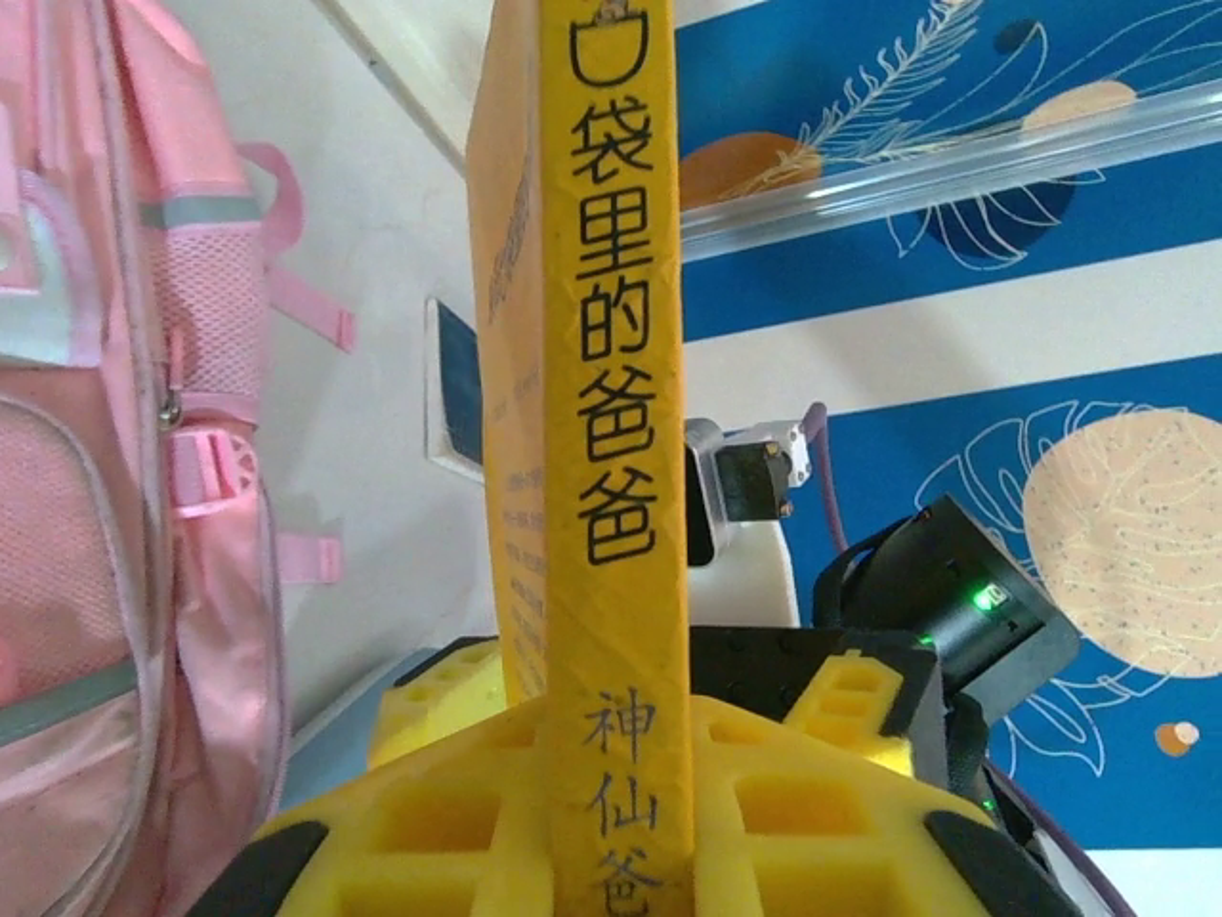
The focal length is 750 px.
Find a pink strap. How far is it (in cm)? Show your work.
Position in the image: (308, 558)
Endpoints: (310, 535), (310, 583)
Apparent size = 583 − 535 = 48 px
Real size ≈ 2.5 cm
Depth = focal length × real size / apparent size = 750 × 2.5 / 48 = 39.1 cm
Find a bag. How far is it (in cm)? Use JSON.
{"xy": [142, 640], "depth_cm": 23.6}
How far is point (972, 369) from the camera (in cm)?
74.4
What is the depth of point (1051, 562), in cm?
68.4
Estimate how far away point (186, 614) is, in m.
0.270
